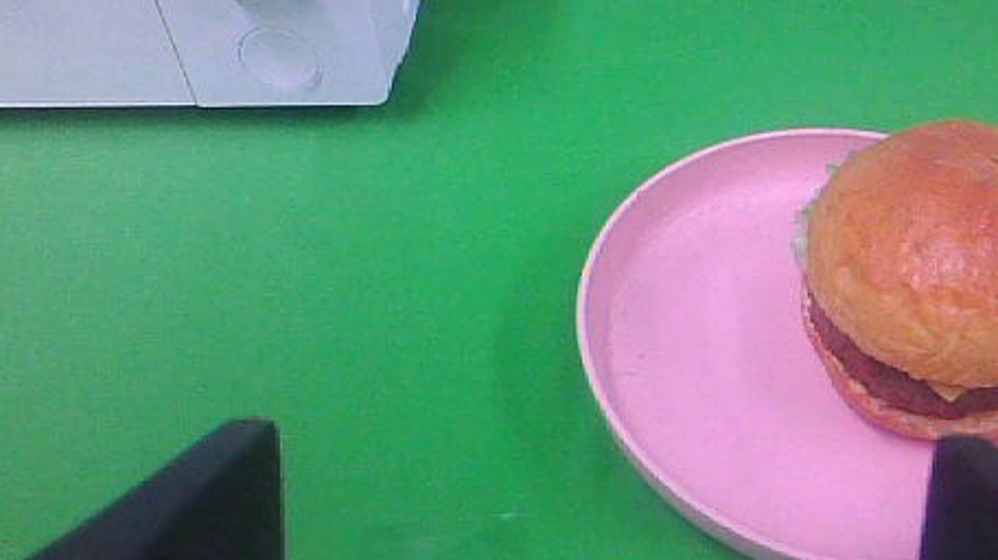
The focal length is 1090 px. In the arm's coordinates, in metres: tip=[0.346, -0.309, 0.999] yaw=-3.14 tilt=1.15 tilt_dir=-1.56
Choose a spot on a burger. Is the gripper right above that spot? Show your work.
Burger: pixel (961, 270)
Going straight down, the gripper lands: below the image
Offset right in the image ≈ 0.108 m
Offset up in the image ≈ 0.160 m
Image right, in the arm's axes = (cos(yaw), sin(yaw)) = (cos(-3.14), sin(-3.14)) = (-1.000, -0.002)
Image up, in the arm's axes = (-sin(yaw), cos(yaw)) = (0.002, -1.000)
Move = offset right × image right + offset up × image up = 0.108 × (-1.000, -0.002) + 0.160 × (0.002, -1.000) = (-0.108, -0.160) m
New position = tip + move = (0.346, -0.309) + (-0.108, -0.160) = (0.238, -0.469) m
Length of the move = √((-0.108)² + (-0.160)²) = 0.193 m
Lined up (within 0.02 m)? 0.193 ≥ 0.02, so no
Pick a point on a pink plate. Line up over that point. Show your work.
Pink plate: pixel (701, 368)
Going straight down, the gripper lands: below the image
Offset right in the image ≈ 0.036 m
Offset up in the image ≈ 0.193 m
Image right, in the arm's axes = (cos(yaw), sin(yaw)) = (cos(-3.14), sin(-3.14)) = (-1.000, -0.002)
Image up, in the arm's axes = (-sin(yaw), cos(yaw)) = (0.002, -1.000)
Move = offset right × image right + offset up × image up = 0.036 × (-1.000, -0.002) + 0.193 × (0.002, -1.000) = (-0.036, -0.193) m
New position = tip + move = (0.346, -0.309) + (-0.036, -0.193) = (0.310, -0.502) m
Length of the move = √((-0.036)² + (-0.193)²) = 0.196 m
Lined up before the move (within 0.02 m)? 0.196 ≥ 0.02, so no
